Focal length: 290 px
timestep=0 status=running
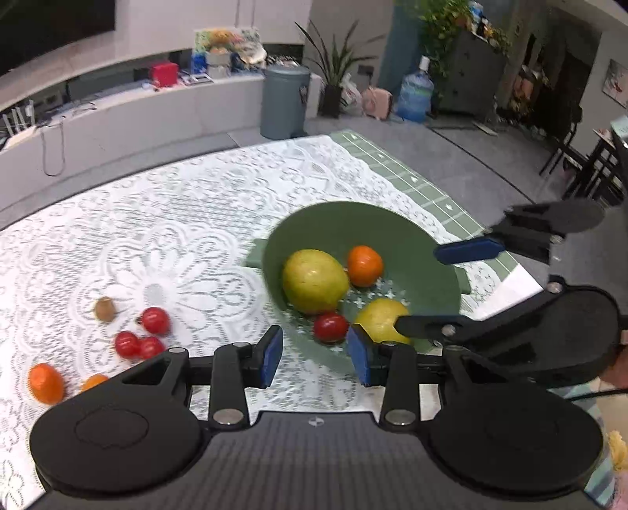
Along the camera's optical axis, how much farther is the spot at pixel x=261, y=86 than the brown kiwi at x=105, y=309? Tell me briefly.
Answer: Roughly 1150mm farther from the camera.
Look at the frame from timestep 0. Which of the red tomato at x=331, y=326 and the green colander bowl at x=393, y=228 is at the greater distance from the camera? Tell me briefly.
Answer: Looks like the green colander bowl.
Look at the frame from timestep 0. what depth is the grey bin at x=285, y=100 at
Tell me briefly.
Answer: About 1342mm.
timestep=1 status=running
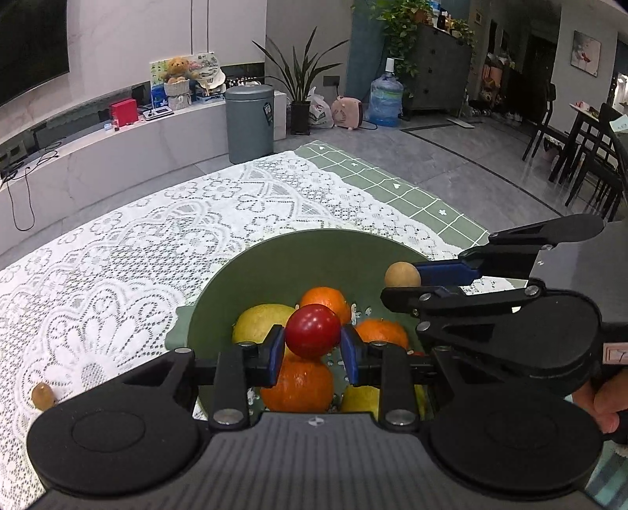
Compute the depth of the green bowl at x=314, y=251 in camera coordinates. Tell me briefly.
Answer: Looks like 250mm.
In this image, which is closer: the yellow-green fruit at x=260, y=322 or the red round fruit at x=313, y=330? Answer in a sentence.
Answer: The red round fruit is nearer the lens.
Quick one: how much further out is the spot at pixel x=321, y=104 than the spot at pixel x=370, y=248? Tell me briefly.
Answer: Just about 1569mm.
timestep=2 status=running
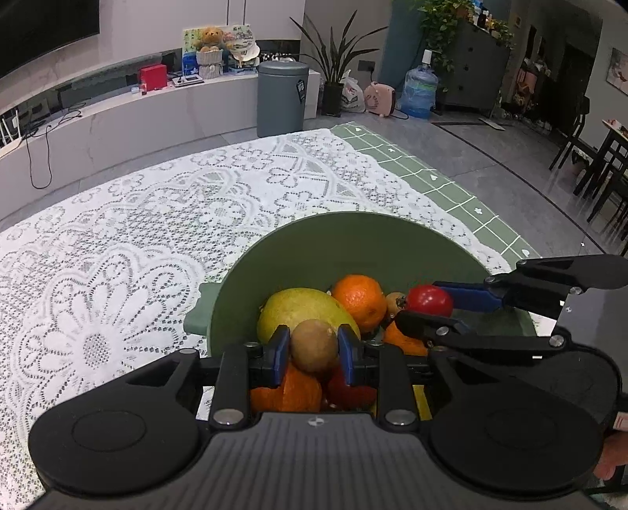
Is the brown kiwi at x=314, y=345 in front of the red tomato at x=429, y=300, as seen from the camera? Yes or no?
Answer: Yes
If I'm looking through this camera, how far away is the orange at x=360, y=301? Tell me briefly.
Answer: Depth: 213mm.
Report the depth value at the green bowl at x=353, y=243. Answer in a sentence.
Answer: I'd estimate 228mm.
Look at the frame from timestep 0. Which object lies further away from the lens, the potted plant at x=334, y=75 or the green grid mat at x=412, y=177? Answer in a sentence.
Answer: The potted plant is more distant.
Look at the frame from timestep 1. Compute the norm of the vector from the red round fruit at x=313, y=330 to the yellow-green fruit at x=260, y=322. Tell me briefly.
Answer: Around 65mm.
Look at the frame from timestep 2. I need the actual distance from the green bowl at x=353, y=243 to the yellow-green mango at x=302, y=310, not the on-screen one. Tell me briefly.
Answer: Just about 77mm.
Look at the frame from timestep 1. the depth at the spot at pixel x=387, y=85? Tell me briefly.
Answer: Around 1931mm.
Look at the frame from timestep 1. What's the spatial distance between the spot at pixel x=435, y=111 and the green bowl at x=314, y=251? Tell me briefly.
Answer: Around 3383mm, point to point.
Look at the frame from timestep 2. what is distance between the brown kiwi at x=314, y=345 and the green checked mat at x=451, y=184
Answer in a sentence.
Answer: The distance is about 419mm.
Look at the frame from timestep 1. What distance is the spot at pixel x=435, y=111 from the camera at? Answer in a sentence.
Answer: The spot at pixel x=435, y=111 sits about 2826mm away.
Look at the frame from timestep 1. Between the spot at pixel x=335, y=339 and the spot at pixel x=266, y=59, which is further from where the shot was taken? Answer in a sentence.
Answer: The farther one is the spot at pixel x=266, y=59.
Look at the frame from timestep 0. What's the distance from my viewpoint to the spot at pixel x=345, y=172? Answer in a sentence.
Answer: I'd say 542mm.
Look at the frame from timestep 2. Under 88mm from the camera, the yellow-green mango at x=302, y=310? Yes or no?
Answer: No
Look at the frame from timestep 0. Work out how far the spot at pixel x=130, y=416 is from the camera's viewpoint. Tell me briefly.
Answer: Estimated at 52mm.
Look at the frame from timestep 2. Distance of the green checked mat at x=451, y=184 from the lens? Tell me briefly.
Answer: About 448mm from the camera.
